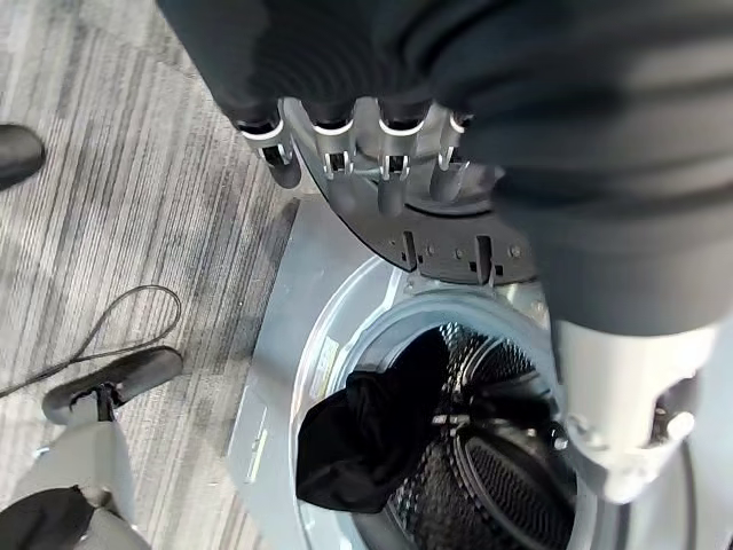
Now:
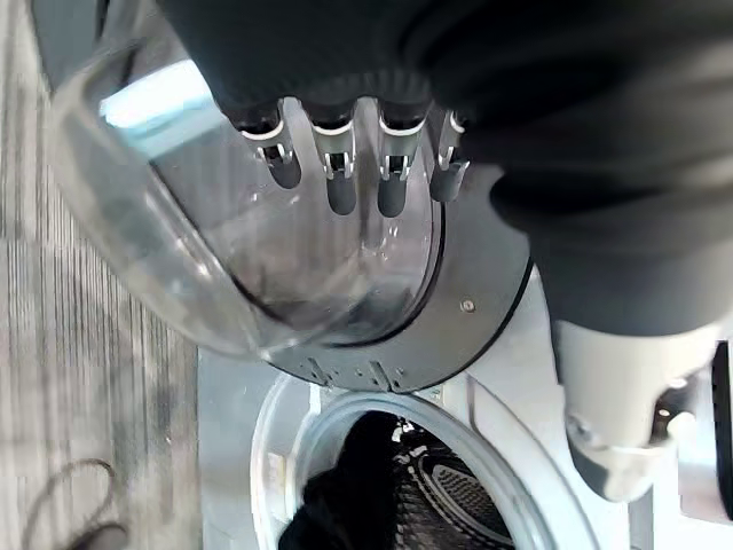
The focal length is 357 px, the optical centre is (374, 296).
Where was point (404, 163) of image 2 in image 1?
on the gripper
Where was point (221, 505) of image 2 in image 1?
[266, 375]
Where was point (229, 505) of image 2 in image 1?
[273, 376]
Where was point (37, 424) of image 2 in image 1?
[145, 232]
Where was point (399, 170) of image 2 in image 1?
on the gripper
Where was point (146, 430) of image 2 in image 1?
[226, 282]
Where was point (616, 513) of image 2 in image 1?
out of view
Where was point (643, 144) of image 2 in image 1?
on the gripper
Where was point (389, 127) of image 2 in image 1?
on the gripper
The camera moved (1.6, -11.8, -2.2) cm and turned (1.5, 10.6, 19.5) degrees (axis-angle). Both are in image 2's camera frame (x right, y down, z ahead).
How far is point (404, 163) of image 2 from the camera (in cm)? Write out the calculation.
In image 1: it moves with the camera, so can't triangulate
Depth ≈ 14.2 cm
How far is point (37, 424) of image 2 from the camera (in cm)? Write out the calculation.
In image 1: (145, 232)
Lens distortion: small
Without the rotation = (145, 232) rotated by (-1.5, -10.6, -19.5) degrees = (31, 337)
Parallax in y = 337 − 424 = -87 px
Pixels from centre = 337 − 296 = 41 px
Depth = (focal length × move down − pixels from centre × move ahead) ÷ parallax = (357 × (-11.8) − 41 × (-2.2)) ÷ (-87) = (-4212.6 − (-90.2)) ÷ (-87) = -4122.4 ÷ (-87) = 47.4 cm
